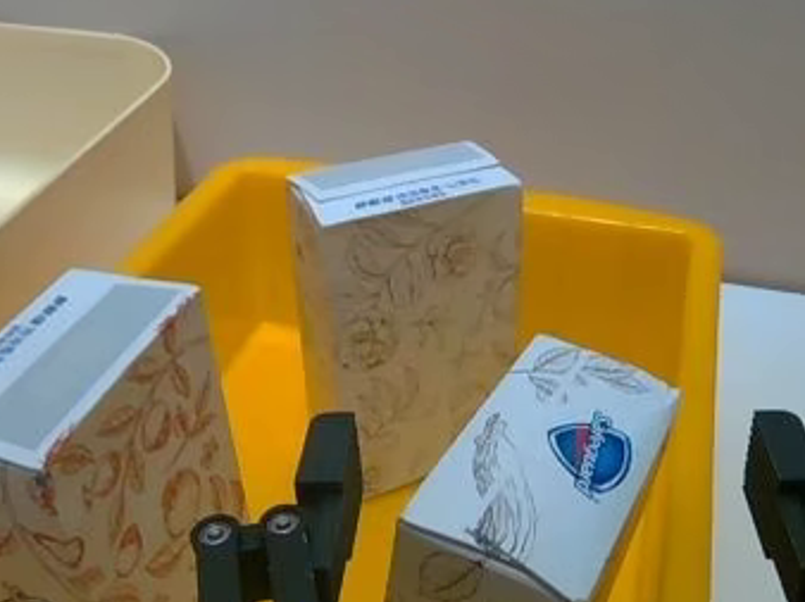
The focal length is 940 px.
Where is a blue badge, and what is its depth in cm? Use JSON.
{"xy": [594, 448], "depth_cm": 17.5}
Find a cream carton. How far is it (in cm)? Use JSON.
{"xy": [63, 460], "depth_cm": 17.3}
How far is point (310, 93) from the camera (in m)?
0.420
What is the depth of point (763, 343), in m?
0.386
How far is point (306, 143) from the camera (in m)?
0.435
